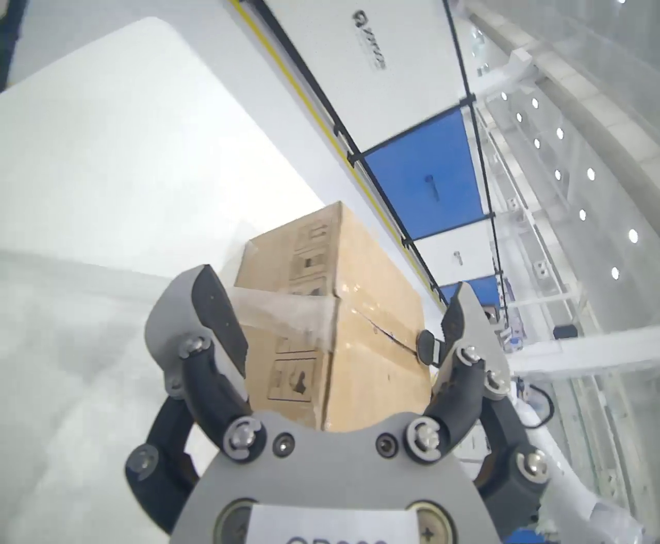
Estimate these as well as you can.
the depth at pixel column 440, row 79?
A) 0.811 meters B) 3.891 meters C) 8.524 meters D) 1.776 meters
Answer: D
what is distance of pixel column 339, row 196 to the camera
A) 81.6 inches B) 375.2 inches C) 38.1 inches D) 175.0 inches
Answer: A
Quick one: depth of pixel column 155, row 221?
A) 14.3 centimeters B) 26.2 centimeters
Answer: B
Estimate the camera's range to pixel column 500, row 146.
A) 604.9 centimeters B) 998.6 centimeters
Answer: A
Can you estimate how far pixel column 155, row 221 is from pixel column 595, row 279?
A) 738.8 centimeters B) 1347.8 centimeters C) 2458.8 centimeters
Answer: A
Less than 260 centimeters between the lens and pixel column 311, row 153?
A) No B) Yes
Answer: B
